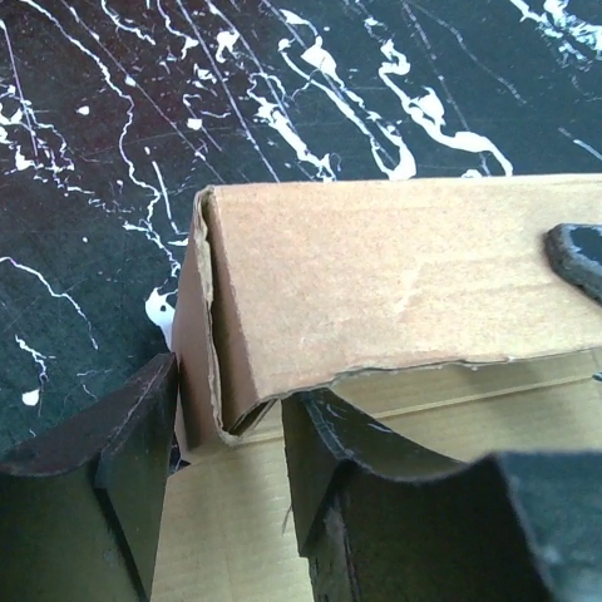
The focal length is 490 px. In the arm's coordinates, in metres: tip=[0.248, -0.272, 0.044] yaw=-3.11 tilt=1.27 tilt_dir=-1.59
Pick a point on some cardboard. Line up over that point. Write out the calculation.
Cardboard: pixel (315, 285)
Where the gripper would land: (226, 368)
Gap right in the image: about 0.010 m
Gap up in the image: about 0.003 m
Image right, in the arm's axes = (cos(yaw), sin(yaw)) = (cos(-3.11), sin(-3.11)) = (-1.000, -0.032)
Image up, in the arm's axes = (-sin(yaw), cos(yaw)) = (0.032, -1.000)
Move = gap right * image right + gap up * image up = 0.010 * (-1.000, -0.032) + 0.003 * (0.032, -1.000) = (-0.010, -0.003) m
New position = tip + move = (0.248, -0.272) + (-0.010, -0.003) = (0.238, -0.275) m
Distance to move = sqrt((-0.010)^2 + (-0.003)^2) = 0.010 m
Already lined up (within 0.02 m)? 0.010 < 0.02, so yes
